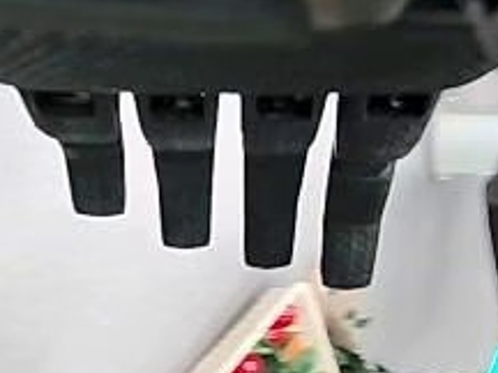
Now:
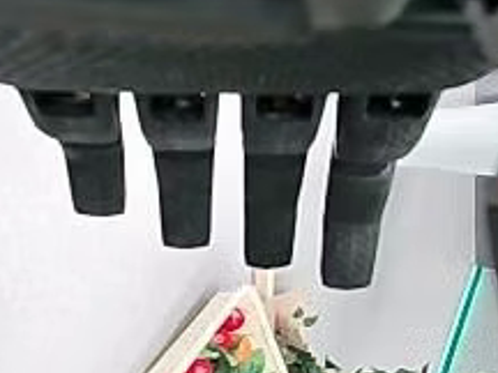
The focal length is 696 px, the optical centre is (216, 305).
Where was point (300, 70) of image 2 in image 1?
on the gripper
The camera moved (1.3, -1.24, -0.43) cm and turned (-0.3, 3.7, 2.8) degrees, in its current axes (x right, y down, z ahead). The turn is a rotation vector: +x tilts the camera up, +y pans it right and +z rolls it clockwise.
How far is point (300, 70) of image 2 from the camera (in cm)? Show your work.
Same point in image 1: it moves with the camera, so can't triangulate
Depth by eye ≈ 7.8 cm
